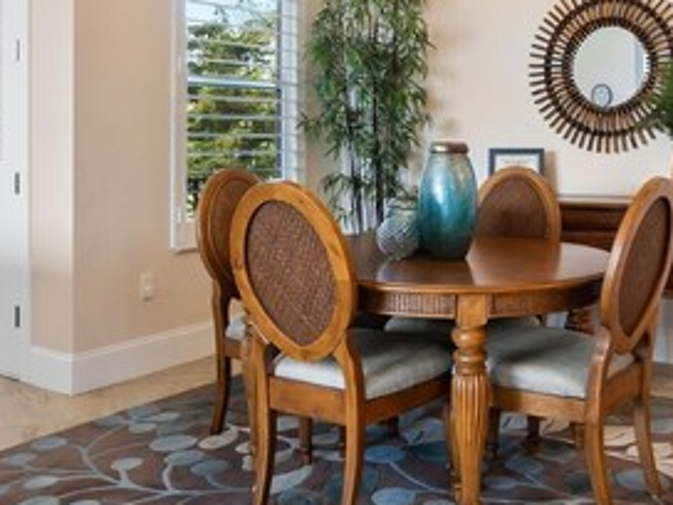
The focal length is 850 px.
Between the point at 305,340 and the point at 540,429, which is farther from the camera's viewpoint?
the point at 540,429

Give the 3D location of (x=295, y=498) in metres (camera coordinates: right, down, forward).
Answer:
(-0.11, 0.74, 2.79)

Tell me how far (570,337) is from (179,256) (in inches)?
89.9

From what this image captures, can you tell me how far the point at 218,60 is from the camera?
4485 mm

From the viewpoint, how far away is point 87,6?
3.84 m

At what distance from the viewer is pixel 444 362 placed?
8.78 feet

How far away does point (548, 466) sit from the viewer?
2.94 meters

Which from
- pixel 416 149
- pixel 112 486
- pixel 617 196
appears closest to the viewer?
pixel 112 486

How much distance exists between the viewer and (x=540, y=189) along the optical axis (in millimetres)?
3386

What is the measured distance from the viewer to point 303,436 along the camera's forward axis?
10.1ft

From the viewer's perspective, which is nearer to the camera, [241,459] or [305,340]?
[305,340]

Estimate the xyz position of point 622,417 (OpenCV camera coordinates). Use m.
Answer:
(1.15, 0.65, 3.41)

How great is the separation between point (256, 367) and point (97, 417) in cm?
128

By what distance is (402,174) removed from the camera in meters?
4.96

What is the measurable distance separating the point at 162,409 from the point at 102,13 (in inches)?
69.5

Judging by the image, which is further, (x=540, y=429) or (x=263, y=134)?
(x=263, y=134)

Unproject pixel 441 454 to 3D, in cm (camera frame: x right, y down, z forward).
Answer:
(39, 70, 313)

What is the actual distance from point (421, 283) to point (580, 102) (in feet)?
7.85

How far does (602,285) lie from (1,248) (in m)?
3.00

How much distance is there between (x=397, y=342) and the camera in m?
2.74

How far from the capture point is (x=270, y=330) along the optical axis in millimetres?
2555

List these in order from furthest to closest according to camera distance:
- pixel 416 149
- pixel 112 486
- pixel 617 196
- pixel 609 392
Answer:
pixel 416 149, pixel 617 196, pixel 112 486, pixel 609 392

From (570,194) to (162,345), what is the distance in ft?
7.16
